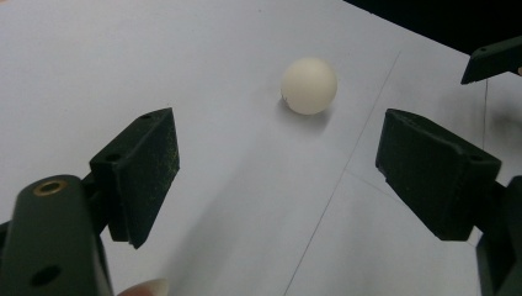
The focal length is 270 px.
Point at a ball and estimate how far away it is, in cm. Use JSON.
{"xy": [308, 84], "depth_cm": 17.4}
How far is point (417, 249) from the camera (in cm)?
15.4
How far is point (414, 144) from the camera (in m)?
0.08
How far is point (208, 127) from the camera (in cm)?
18.0
